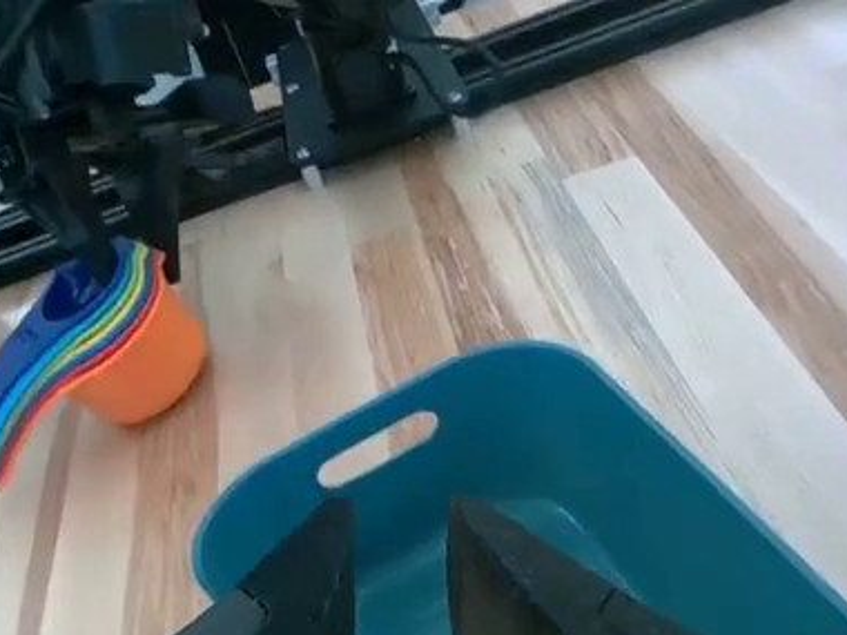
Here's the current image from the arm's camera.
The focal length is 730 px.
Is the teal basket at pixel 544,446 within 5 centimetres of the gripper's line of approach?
No
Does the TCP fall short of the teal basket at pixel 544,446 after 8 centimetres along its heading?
Yes
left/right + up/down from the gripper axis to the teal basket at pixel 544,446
Right by 6.6 centimetres; down by 5.2 centimetres
